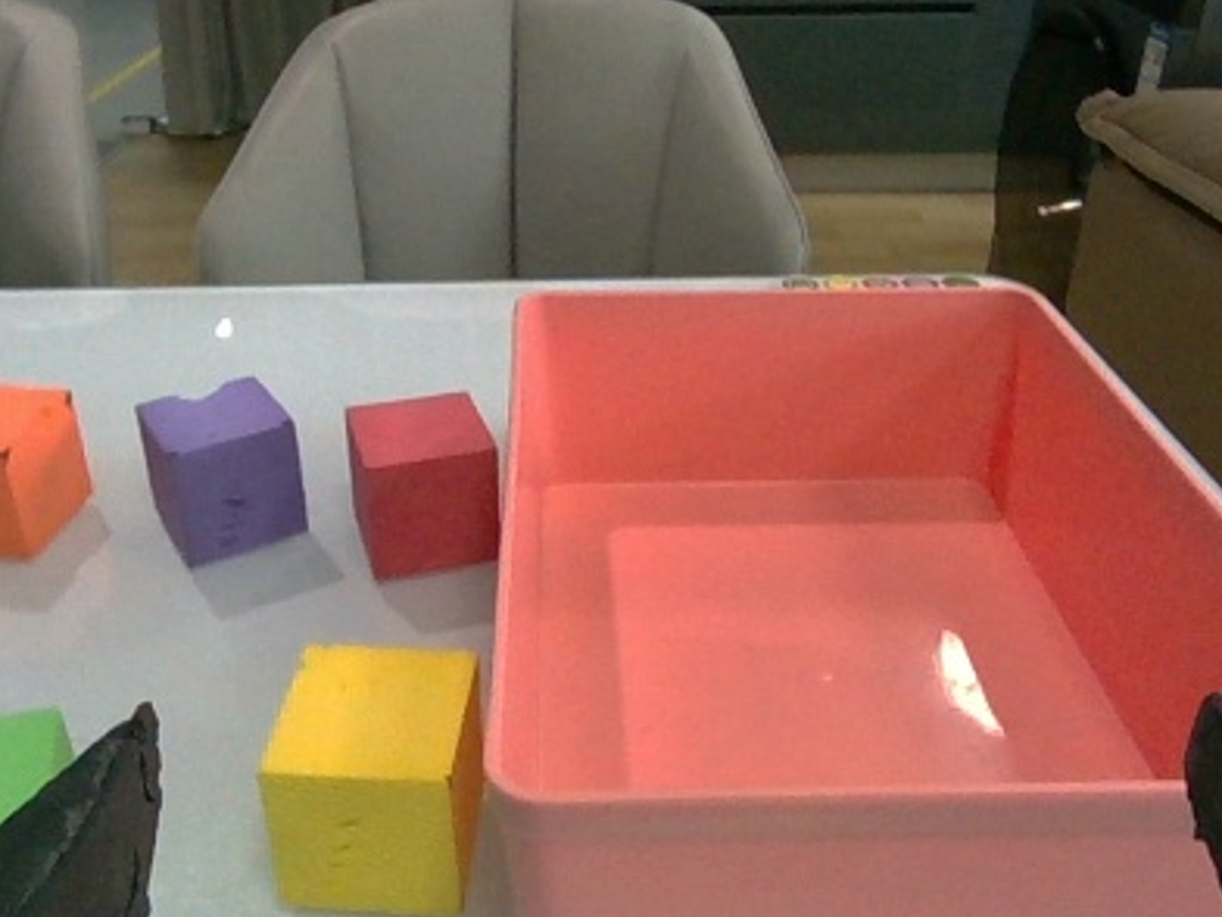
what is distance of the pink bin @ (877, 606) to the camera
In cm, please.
53.8 cm.
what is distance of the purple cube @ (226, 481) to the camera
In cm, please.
56.5 cm.
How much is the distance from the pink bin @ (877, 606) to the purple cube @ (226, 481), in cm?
29.5 cm.
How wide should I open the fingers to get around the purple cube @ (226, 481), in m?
0.066 m.
